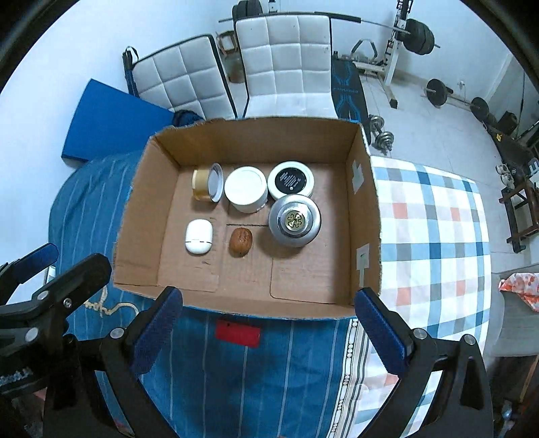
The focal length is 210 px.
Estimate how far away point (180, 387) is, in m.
0.27
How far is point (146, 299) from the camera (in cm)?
32.6
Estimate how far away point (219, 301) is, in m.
0.26
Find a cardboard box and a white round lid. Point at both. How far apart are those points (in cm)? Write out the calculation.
Cardboard box: pixel (313, 280), depth ≈ 30.3 cm
White round lid: pixel (246, 186), depth ≈ 32.2 cm
Offset in the image plane ≈ 17.8 cm
Depth offset = 32.2 − 30.3 = 1.9 cm
Distance = √(offset in the image plane² + depth offset²) = √(17.8² + 1.9²) = 17.9 cm
